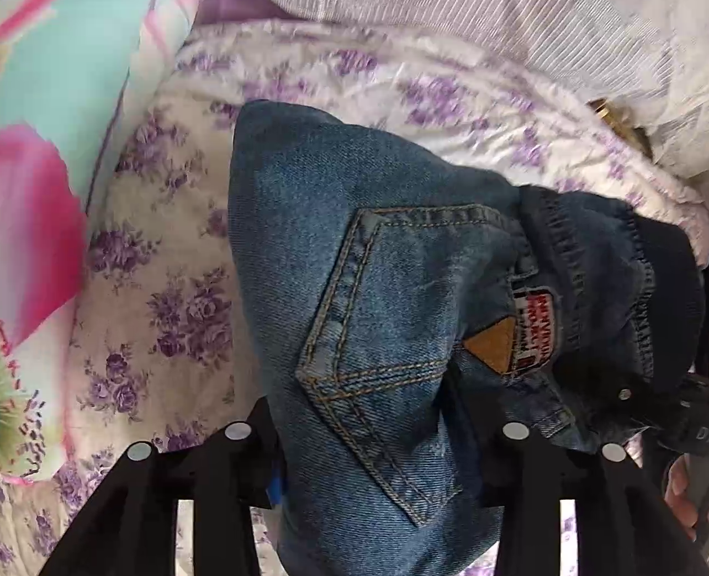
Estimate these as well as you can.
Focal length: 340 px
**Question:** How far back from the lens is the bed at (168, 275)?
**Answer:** 22.6 centimetres

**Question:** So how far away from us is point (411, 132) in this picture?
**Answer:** 29.0 centimetres

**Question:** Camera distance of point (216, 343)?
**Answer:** 22.5 centimetres

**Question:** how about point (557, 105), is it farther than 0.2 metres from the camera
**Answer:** yep

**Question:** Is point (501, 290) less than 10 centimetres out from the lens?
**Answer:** nope

